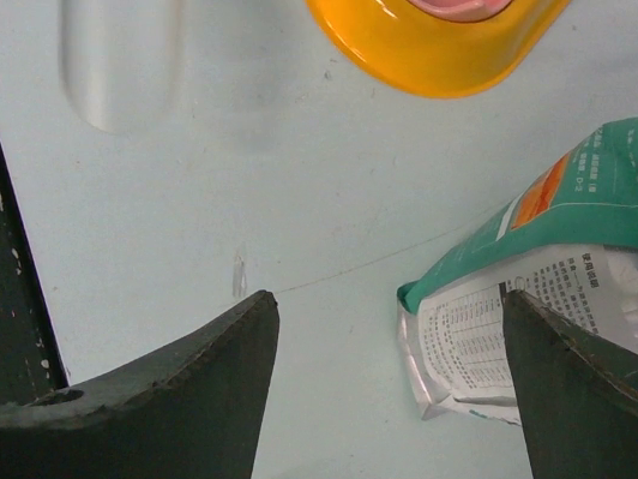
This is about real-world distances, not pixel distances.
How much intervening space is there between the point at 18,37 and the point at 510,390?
36.1 cm

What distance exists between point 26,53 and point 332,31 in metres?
0.199

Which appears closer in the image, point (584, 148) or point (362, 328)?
point (584, 148)

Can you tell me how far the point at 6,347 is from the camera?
1.051ft

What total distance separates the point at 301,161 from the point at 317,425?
0.600 feet

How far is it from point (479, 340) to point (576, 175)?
0.103 m

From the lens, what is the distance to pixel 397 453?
1.185ft

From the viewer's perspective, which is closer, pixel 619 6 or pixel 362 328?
pixel 362 328

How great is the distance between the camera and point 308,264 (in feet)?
1.197

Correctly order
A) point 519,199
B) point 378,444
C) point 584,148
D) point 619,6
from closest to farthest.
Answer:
point 584,148 < point 519,199 < point 378,444 < point 619,6

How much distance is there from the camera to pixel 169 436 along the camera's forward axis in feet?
0.272

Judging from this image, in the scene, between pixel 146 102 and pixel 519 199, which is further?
pixel 146 102

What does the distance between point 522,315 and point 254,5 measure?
33.5 centimetres

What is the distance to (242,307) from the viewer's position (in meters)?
0.133

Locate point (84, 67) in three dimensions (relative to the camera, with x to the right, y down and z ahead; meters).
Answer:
(-0.148, -0.110, 0.351)

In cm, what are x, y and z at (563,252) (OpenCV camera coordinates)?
(10.4, 0.6, 20.9)

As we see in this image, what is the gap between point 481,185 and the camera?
401 mm

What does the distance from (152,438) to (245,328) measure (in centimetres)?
4.6

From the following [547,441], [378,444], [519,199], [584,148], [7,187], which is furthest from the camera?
[378,444]

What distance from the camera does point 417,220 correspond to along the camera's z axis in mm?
386

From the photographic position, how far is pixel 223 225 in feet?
1.170

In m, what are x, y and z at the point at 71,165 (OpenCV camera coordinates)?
(-0.151, -0.046, 0.342)

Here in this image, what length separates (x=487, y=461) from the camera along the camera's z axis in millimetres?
374
